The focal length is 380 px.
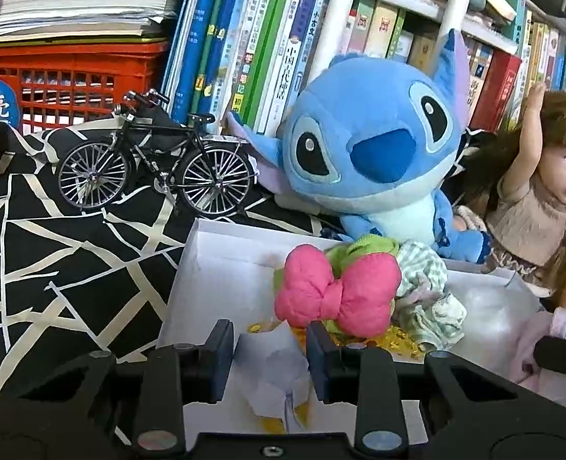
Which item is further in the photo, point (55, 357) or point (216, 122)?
point (216, 122)

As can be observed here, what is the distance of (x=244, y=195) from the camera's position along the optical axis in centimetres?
35.3

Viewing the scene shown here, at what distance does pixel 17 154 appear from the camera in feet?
0.979

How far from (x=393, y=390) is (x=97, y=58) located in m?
0.332

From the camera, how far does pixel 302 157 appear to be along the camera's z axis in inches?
11.32

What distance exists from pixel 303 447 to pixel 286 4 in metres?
0.359

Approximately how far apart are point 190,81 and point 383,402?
1.082ft

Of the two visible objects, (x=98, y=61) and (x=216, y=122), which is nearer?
(x=98, y=61)

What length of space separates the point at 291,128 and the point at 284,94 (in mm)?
89

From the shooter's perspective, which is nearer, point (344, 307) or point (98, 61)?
point (344, 307)

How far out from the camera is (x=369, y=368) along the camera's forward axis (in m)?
0.087

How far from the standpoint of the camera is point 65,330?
19.4 cm

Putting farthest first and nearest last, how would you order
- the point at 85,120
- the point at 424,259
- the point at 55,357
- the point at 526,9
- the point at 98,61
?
the point at 526,9 > the point at 85,120 > the point at 98,61 > the point at 424,259 > the point at 55,357

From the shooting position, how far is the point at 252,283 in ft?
0.884

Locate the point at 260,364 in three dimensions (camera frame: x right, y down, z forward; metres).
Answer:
(-0.008, 0.051, 0.140)

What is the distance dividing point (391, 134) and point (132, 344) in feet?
0.701

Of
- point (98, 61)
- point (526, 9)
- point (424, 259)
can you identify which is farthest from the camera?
point (526, 9)

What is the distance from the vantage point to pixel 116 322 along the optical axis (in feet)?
0.700

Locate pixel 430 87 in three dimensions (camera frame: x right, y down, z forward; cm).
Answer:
(11.6, -11.2, 27.0)

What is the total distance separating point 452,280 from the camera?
12.01 inches

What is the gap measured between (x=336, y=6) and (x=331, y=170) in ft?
0.521

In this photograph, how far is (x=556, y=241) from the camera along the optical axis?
1.106ft

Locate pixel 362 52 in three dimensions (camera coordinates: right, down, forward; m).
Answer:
(0.081, -0.181, 0.355)
